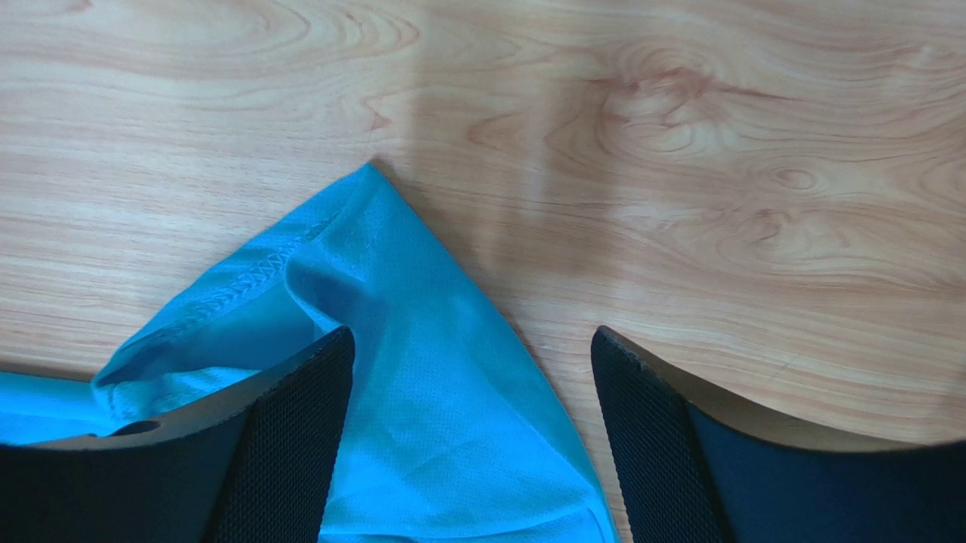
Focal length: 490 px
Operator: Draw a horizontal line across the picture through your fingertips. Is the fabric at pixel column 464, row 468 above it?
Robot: No.
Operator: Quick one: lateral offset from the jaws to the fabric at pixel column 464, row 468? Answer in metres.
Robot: Left: 0.004 m.
